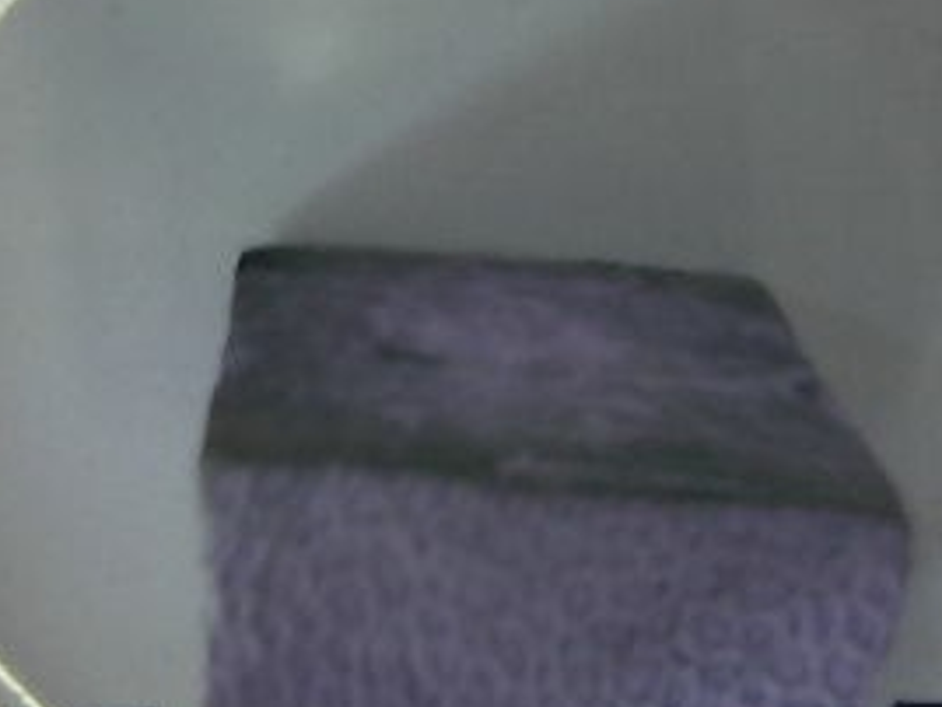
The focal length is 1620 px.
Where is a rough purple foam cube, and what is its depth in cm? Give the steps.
Position in the image: (558, 537)
Edge pixels: (214, 635), (867, 687)
Size in pixels = √((867 − 214)² + (687 − 635)²) = 655 px
True size ≈ 5.2 cm
Depth = focal length × true size ÷ size in pixels = 1620 × 5.2 ÷ 655 = 12.9 cm
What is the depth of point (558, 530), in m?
0.13
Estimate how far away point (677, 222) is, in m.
0.19
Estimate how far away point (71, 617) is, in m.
0.20
